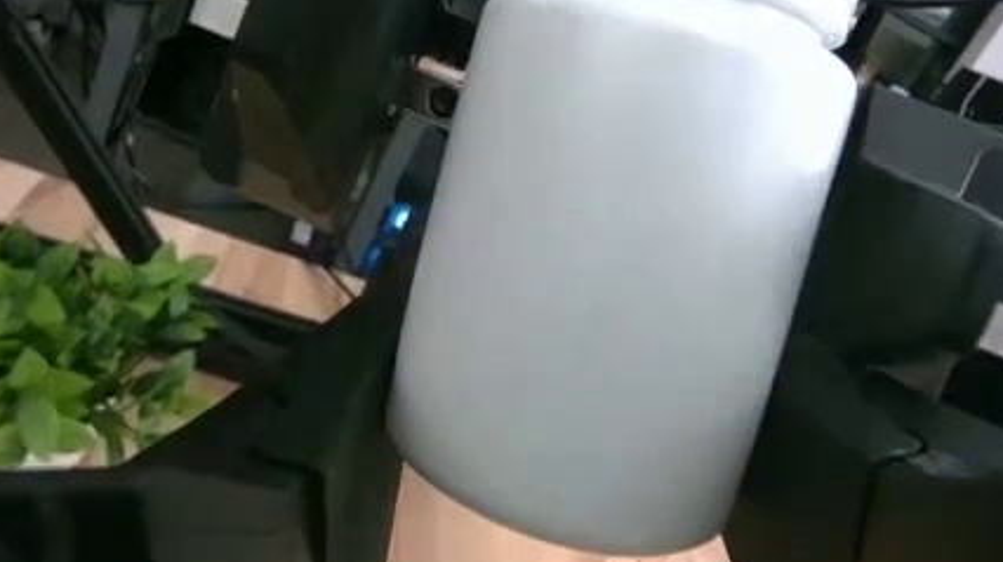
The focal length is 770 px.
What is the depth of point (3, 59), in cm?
43.7
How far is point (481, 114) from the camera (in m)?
0.077
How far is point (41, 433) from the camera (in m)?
0.312
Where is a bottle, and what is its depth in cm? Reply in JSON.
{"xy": [655, 114], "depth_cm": 6.9}
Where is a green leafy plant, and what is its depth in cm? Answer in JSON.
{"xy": [31, 342], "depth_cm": 32.3}
